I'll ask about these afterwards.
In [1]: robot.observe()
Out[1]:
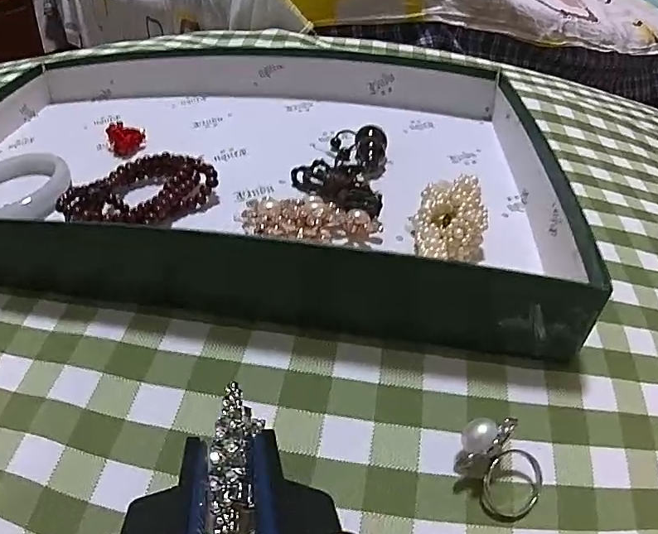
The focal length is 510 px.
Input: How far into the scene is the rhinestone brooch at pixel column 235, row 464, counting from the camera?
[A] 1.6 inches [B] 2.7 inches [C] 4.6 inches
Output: [C] 4.6 inches
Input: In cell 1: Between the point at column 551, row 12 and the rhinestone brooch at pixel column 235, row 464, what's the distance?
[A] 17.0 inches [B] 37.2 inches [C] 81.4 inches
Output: [B] 37.2 inches
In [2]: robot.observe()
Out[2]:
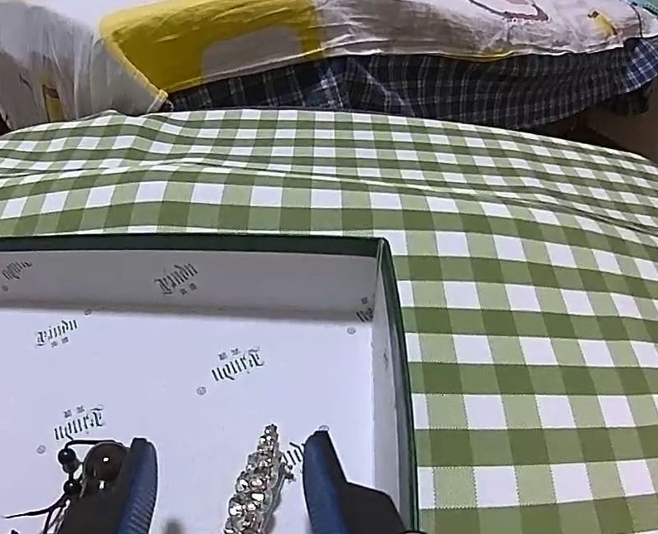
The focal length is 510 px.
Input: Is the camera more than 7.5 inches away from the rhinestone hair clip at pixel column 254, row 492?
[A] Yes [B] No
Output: [B] No
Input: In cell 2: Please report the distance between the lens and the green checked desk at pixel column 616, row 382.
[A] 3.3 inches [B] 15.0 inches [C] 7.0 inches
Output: [C] 7.0 inches
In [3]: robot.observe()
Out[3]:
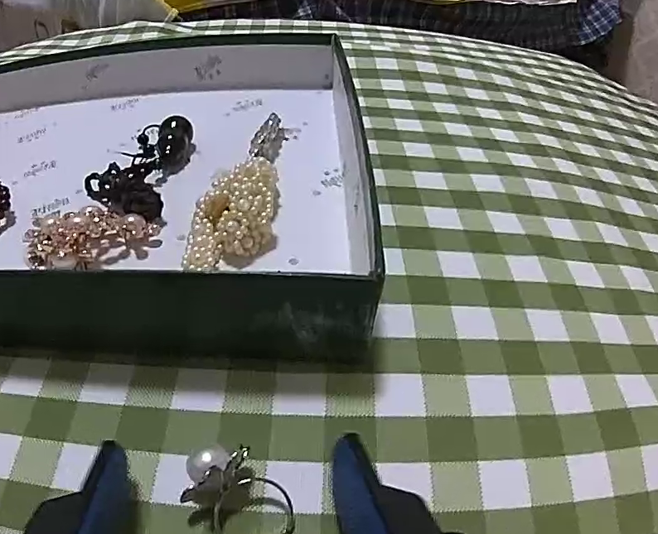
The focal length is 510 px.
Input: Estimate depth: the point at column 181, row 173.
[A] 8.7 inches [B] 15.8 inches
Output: [A] 8.7 inches
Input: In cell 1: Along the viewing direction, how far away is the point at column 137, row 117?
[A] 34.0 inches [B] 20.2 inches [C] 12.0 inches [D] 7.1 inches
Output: [C] 12.0 inches
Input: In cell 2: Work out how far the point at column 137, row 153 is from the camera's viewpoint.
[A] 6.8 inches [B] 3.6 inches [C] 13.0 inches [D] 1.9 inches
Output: [C] 13.0 inches
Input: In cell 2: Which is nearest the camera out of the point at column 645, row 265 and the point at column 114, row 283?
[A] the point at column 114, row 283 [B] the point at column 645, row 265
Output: [A] the point at column 114, row 283
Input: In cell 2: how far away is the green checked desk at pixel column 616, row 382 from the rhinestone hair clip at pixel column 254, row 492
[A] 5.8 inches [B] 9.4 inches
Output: [A] 5.8 inches
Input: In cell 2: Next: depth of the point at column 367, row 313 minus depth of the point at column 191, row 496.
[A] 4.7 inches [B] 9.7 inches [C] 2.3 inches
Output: [C] 2.3 inches
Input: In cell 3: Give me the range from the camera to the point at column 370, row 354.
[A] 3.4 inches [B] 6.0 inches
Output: [B] 6.0 inches
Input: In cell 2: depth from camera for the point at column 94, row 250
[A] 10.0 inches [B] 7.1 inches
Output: [B] 7.1 inches
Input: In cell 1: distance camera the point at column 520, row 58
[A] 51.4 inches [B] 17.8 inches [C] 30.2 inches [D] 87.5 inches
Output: [C] 30.2 inches
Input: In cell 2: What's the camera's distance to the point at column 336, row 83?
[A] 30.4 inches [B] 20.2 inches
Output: [B] 20.2 inches
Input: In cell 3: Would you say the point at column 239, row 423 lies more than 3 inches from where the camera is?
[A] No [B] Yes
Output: [B] Yes
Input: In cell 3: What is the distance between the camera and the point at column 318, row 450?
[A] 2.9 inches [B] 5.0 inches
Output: [B] 5.0 inches
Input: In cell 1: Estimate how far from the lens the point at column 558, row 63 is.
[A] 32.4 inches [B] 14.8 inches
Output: [A] 32.4 inches
